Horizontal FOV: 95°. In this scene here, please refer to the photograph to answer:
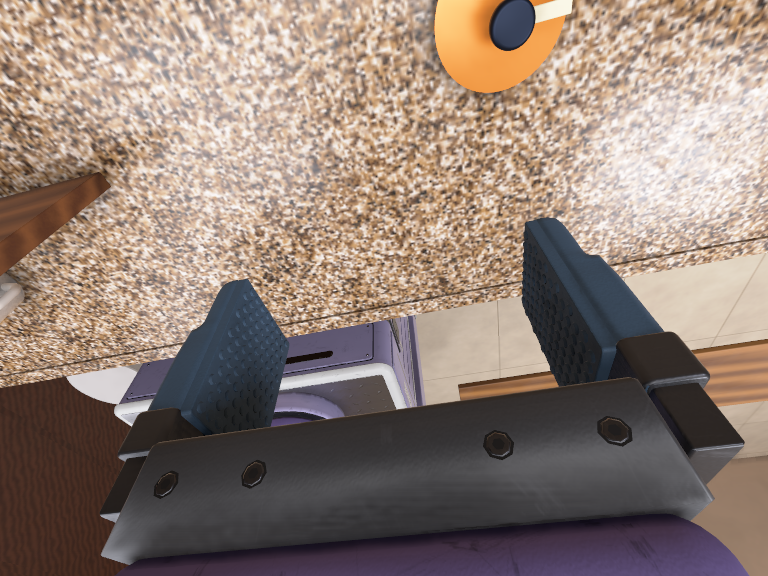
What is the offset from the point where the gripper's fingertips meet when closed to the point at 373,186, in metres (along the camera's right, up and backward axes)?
(-0.015, 0.127, -0.309)

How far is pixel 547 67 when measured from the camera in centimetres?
35.9

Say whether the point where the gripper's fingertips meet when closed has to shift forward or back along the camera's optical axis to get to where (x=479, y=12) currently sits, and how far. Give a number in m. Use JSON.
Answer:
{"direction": "forward", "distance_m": 0.180}

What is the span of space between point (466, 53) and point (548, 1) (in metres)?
0.076

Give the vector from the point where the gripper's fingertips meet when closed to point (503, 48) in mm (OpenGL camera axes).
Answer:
(97, 200, -163)

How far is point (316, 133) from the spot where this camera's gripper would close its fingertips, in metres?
0.327

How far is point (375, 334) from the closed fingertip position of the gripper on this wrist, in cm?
56.4

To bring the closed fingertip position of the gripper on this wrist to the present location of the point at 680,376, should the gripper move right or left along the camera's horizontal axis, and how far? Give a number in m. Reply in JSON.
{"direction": "right", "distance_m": 0.051}

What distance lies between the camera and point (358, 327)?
0.708 m

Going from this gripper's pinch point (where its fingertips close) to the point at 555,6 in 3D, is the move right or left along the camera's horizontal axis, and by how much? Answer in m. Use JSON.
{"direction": "right", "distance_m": 0.138}

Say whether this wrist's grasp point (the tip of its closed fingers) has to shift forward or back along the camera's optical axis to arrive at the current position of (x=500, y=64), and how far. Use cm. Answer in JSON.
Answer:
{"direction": "forward", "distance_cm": 20.6}

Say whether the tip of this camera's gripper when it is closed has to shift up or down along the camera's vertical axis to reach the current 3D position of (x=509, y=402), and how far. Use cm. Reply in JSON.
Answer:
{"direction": "down", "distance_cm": 1.9}

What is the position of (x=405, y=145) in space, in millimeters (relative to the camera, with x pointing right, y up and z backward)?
(25, 164, -408)

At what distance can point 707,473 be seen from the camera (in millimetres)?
63

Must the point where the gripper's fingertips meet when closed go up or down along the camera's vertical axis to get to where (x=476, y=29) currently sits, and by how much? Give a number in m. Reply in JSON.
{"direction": "up", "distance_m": 0.234}

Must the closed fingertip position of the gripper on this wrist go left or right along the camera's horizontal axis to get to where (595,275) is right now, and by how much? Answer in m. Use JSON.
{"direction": "right", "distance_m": 0.050}

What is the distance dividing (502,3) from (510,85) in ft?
0.272

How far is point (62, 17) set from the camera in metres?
0.325

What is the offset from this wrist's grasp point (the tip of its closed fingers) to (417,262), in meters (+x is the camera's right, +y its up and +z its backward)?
(0.047, 0.039, -0.389)

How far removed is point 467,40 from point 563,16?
0.277ft
